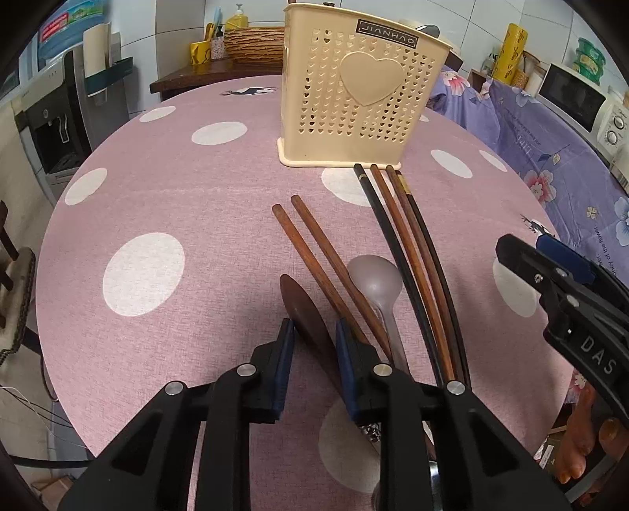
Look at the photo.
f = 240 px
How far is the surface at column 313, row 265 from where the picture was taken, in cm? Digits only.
15.0
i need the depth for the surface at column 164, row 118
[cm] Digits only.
27.9
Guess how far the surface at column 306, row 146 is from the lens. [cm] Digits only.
20.3
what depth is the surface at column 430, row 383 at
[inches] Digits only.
4.7
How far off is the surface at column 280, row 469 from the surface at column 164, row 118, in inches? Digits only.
17.6
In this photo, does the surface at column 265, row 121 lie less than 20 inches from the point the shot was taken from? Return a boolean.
true
